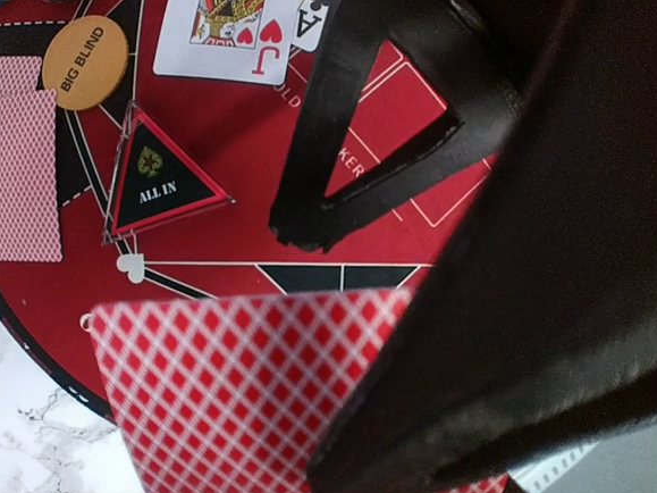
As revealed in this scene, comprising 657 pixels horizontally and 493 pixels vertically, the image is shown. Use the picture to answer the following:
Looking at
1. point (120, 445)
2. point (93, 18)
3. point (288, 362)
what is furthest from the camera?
point (120, 445)

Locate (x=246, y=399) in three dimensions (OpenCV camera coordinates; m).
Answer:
(-0.011, 0.020, 0.047)

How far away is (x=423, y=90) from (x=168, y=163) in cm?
12.7

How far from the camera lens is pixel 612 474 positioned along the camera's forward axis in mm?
291

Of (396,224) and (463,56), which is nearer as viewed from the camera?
(463,56)

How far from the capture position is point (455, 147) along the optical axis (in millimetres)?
97

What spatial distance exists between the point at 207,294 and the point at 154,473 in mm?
138

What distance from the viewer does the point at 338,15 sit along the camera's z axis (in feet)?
0.242

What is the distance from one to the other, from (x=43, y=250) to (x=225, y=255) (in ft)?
0.333

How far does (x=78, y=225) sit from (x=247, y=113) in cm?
10.2

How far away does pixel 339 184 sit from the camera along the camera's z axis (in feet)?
0.593

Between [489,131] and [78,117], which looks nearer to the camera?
[489,131]

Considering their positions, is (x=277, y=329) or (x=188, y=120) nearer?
(x=277, y=329)

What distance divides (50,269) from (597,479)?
0.511m

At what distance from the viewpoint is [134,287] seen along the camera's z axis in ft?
0.579

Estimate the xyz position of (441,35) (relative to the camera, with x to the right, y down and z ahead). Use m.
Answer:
(0.027, -0.050, 0.079)

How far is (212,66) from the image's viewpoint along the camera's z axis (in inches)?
6.29

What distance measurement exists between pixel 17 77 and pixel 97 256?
0.108m

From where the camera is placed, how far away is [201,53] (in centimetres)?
15.8

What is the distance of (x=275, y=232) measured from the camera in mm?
102

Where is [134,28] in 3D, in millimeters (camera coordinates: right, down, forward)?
(-94, -106, 149)

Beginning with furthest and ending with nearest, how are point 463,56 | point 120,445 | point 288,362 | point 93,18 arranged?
point 120,445
point 93,18
point 463,56
point 288,362

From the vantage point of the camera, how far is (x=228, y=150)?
17.0 centimetres
